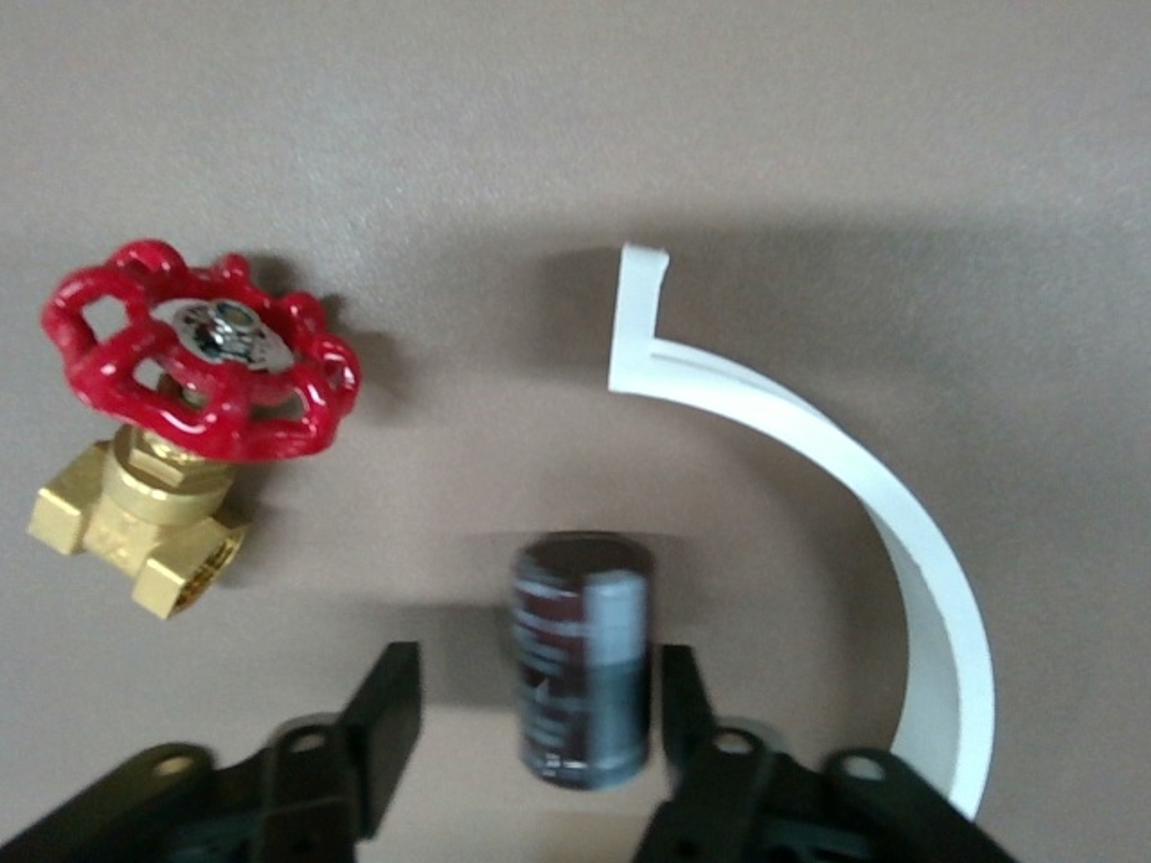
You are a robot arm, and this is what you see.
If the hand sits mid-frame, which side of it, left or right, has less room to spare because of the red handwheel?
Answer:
left
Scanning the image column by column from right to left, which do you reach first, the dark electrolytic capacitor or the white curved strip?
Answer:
the white curved strip
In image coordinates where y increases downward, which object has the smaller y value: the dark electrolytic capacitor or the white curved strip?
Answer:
the white curved strip
